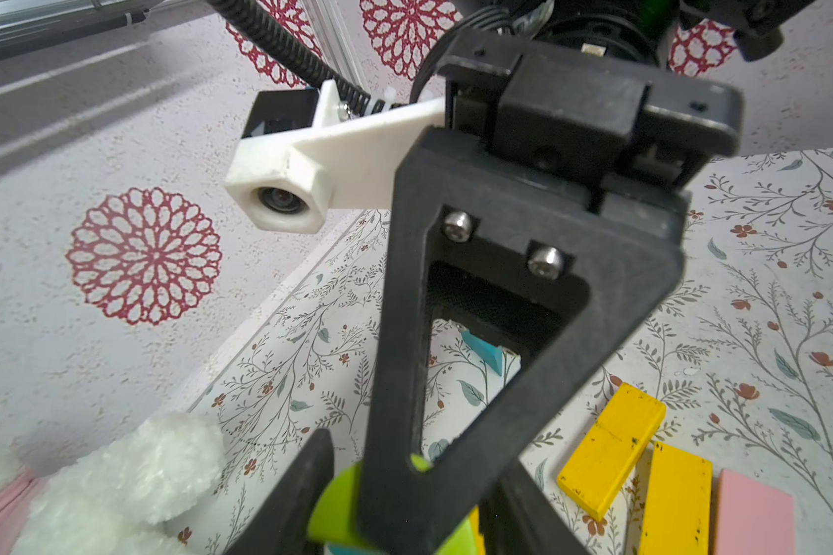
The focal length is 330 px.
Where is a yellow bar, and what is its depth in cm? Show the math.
Location: (590, 479)
Edge pixels: (577, 503), (643, 392)
Apparent size = √((643 − 577)² + (503 − 392)²) = 129 px
Real size ≈ 9.1 cm
Distance = focal length × real size ÷ apparent size = 330 × 9.1 ÷ 129 = 23.3 cm
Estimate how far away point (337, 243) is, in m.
0.635
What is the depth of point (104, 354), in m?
0.397
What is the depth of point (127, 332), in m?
0.414
